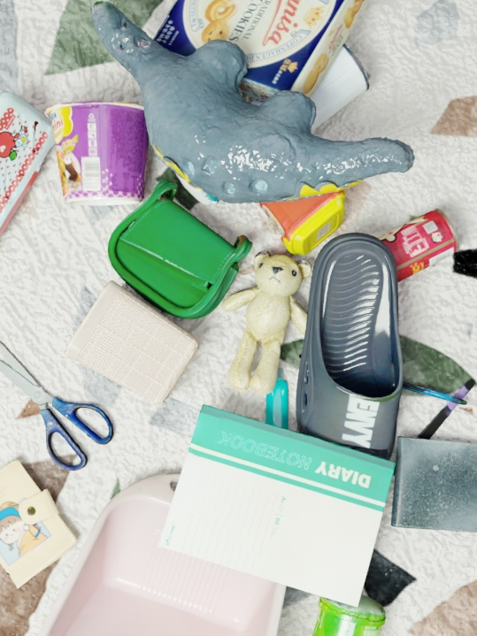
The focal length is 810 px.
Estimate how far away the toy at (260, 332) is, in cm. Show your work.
Endpoints: (274, 254), (257, 393)
Real span ≈ 14.9 cm
Span in pixels = √((274 − 257)² + (393 − 254)²) = 140 px
Depth = focal length × real span ÷ span in pixels = 810 × 14.9 ÷ 140 = 86.2 cm
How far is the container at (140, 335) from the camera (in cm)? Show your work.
Endpoints: (83, 318), (180, 377)
Real span ≈ 11.8 cm
Span in pixels = √((180 − 83)² + (377 − 318)²) = 114 px
Depth = focal length × real span ÷ span in pixels = 810 × 11.8 ÷ 114 = 83.8 cm
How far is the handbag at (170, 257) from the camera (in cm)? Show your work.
Endpoints: (123, 220), (224, 297)
Real span ≈ 13.6 cm
Span in pixels = √((224 − 123)² + (297 − 220)²) = 127 px
Depth = focal length × real span ÷ span in pixels = 810 × 13.6 ÷ 127 = 86.7 cm
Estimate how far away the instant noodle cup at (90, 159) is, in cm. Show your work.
Endpoints: (55, 151), (148, 151)
Real span ≈ 9.9 cm
Span in pixels = 148 − 55 = 93 px
Depth = focal length × real span ÷ span in pixels = 810 × 9.9 ÷ 93 = 86.2 cm
